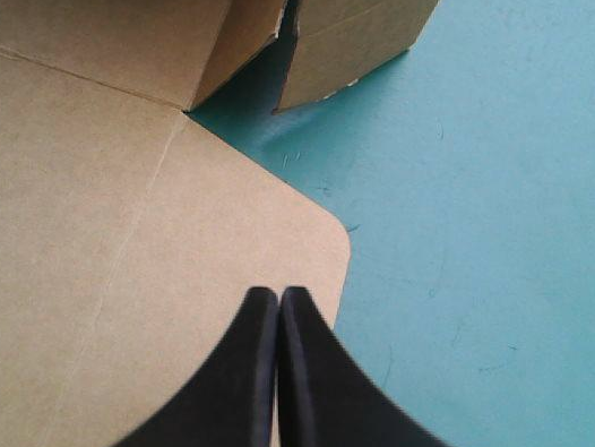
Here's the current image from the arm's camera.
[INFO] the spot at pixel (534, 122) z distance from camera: 30 cm
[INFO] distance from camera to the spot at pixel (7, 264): 23 cm
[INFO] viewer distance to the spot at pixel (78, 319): 23 cm
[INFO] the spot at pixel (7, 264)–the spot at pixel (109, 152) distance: 6 cm
